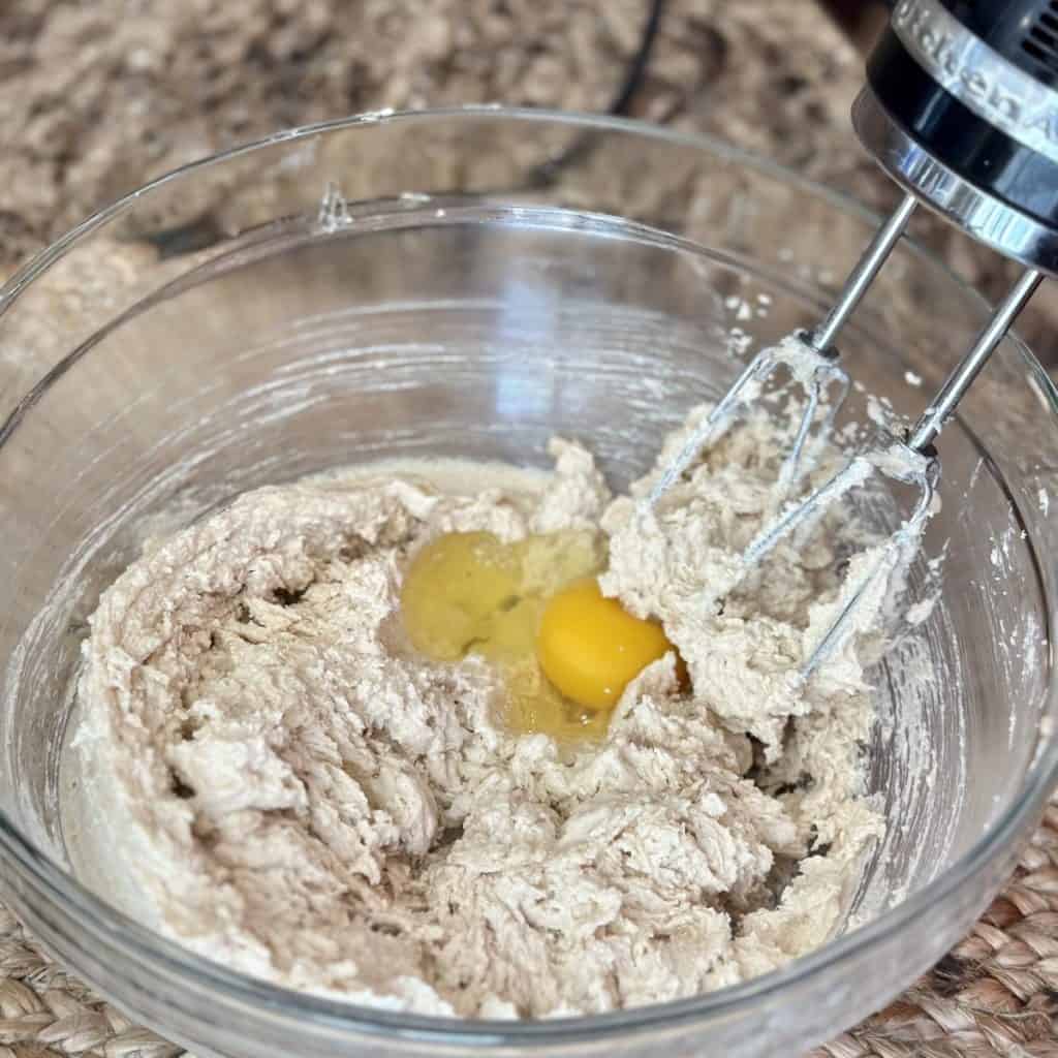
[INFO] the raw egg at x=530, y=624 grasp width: 3in
